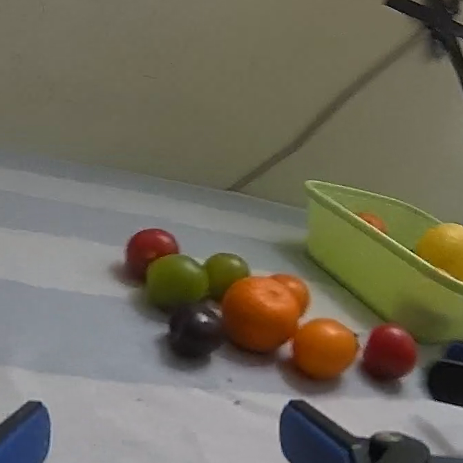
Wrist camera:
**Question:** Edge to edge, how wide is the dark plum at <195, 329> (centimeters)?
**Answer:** approx. 2.6 cm

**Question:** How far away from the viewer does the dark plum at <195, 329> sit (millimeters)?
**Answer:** approx. 229 mm

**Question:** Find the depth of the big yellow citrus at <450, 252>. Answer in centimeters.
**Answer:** approx. 36.0 cm

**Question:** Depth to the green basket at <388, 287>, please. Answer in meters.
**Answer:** approx. 0.328 m

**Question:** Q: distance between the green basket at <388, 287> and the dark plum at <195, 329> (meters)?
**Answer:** approx. 0.170 m

